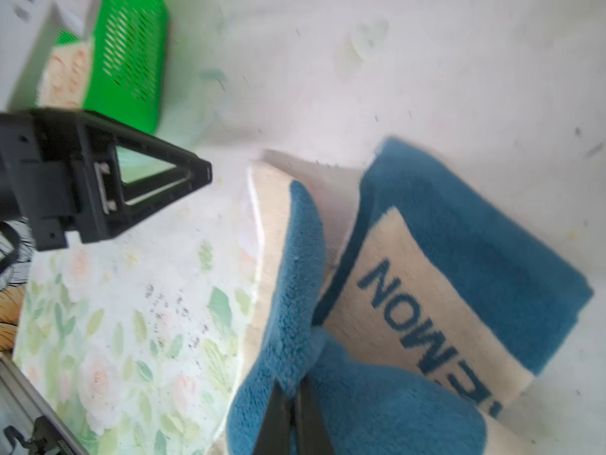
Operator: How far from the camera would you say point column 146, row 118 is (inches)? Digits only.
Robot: 12.8
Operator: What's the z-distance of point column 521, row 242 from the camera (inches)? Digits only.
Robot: 6.8
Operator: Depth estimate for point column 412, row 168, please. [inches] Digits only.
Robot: 8.1
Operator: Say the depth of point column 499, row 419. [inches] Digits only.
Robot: 6.6
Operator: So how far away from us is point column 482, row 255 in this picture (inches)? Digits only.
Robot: 7.0
